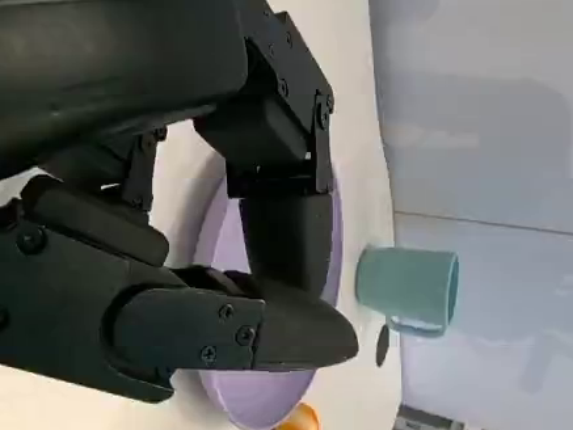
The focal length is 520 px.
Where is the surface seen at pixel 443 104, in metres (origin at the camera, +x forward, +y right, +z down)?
(0.565, 0.168, -0.119)

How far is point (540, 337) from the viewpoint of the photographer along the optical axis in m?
0.668

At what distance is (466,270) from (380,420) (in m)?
0.255

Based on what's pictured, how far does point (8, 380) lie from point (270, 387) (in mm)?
221

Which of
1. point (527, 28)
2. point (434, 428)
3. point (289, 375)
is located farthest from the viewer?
point (434, 428)

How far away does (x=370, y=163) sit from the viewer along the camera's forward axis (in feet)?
1.882

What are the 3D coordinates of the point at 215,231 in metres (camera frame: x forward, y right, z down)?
(0.267, -0.037, 0.009)

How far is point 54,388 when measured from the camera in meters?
0.199

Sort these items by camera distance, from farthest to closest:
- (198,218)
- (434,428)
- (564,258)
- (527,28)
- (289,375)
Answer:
(434,428) → (564,258) → (527,28) → (289,375) → (198,218)

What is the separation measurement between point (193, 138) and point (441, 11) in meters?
0.353

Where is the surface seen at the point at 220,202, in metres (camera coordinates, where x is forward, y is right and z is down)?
(0.272, -0.035, -0.007)

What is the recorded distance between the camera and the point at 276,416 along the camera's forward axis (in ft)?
1.159

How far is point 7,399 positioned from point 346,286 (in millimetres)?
390

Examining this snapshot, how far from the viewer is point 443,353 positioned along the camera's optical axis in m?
0.768

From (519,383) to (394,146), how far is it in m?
0.385

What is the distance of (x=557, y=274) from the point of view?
612 millimetres

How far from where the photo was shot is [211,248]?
0.870 ft

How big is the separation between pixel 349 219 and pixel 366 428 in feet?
1.014

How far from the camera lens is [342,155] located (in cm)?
48.6

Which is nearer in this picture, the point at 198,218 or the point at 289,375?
the point at 198,218

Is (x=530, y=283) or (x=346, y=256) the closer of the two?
(x=346, y=256)

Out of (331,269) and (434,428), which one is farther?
(434,428)

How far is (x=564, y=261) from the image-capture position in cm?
59.9
